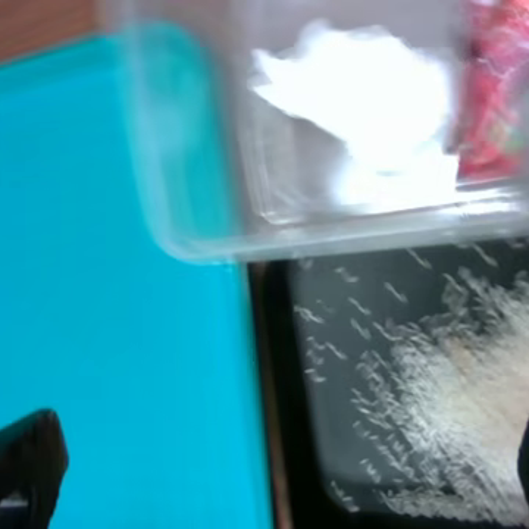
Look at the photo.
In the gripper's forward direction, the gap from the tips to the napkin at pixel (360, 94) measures 20 centimetres.
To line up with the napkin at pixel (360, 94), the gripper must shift right.
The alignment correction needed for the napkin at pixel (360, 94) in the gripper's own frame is 4 centimetres to the right and 5 centimetres up.
